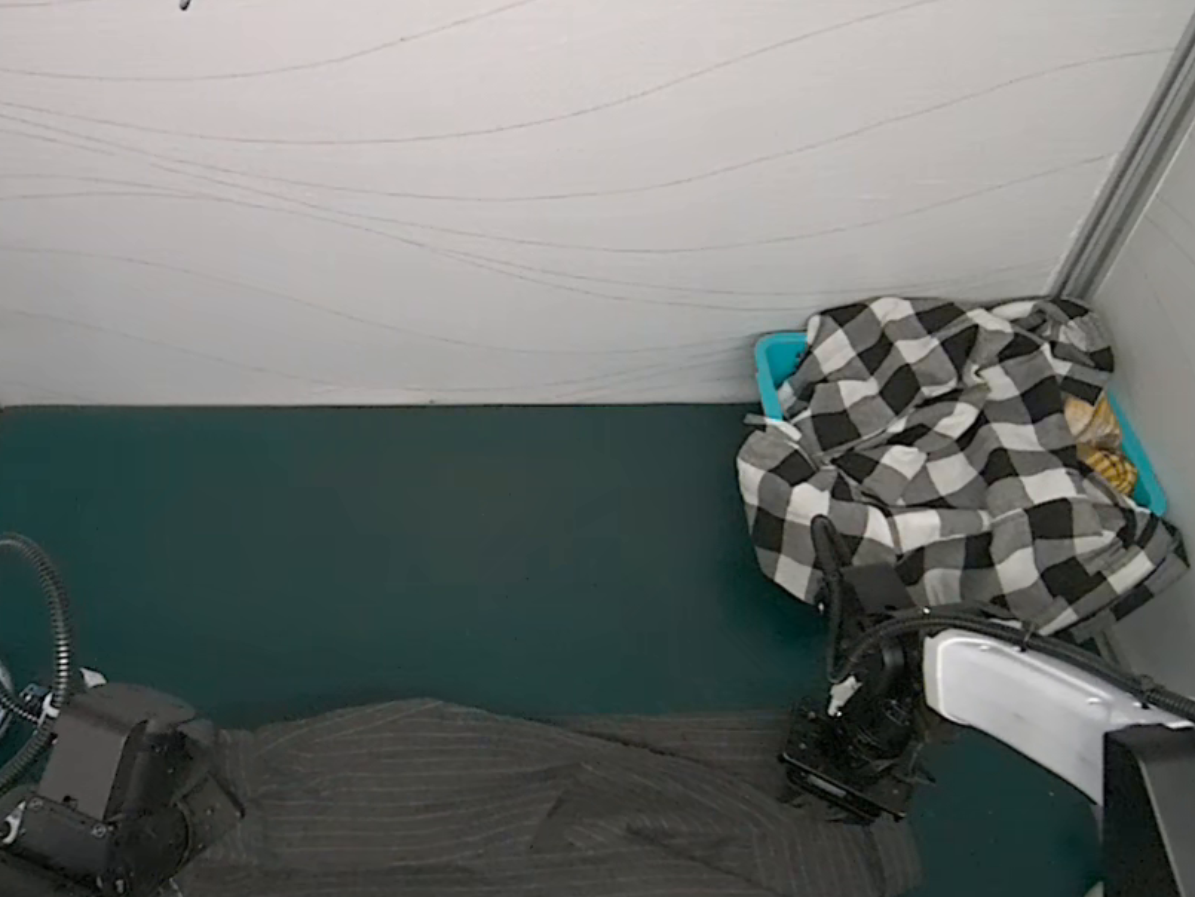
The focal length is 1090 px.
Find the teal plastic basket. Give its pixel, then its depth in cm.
(777, 358), 116.8 cm
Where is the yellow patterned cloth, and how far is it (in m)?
(1087, 421), 1.081 m
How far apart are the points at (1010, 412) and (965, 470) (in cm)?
7.5
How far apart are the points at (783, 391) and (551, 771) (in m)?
0.493
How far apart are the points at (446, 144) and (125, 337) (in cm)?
43.6
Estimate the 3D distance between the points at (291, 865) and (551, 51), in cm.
70.5
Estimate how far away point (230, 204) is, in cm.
107.3
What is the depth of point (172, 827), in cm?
63.1
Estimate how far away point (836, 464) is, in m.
1.068
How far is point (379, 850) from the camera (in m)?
0.862
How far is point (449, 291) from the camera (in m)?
1.169
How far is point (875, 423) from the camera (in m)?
1.082
